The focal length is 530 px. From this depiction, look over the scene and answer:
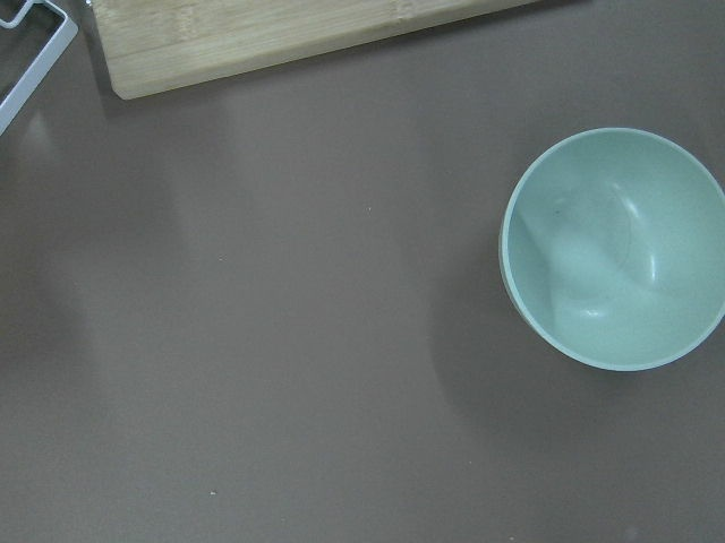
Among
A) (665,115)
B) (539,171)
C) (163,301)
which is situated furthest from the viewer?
(665,115)

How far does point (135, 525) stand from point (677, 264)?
360mm

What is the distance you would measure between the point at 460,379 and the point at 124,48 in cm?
28.8

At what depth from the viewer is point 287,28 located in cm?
32.1

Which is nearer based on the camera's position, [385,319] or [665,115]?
[385,319]

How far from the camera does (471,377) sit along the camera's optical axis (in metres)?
0.330

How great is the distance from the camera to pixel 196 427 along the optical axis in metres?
0.317

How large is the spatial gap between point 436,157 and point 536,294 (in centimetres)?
10.7

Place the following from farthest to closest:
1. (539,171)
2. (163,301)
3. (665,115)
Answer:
1. (665,115)
2. (163,301)
3. (539,171)

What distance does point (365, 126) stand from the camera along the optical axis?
0.338m

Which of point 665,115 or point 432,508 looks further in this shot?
point 665,115

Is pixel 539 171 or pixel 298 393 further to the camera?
pixel 298 393

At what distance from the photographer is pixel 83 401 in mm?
314

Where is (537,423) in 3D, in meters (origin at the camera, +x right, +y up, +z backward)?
(0.110, -0.094, -0.331)

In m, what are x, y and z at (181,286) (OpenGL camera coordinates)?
(-0.111, -0.008, -0.323)

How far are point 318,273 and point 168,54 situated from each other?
6.29 inches

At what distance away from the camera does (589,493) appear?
12.96 inches

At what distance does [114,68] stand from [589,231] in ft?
1.015

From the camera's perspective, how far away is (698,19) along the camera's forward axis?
358 mm

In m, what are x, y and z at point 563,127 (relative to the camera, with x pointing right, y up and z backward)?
(0.133, 0.097, -0.347)

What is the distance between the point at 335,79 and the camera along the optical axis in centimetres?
33.9

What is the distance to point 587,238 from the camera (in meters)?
0.336
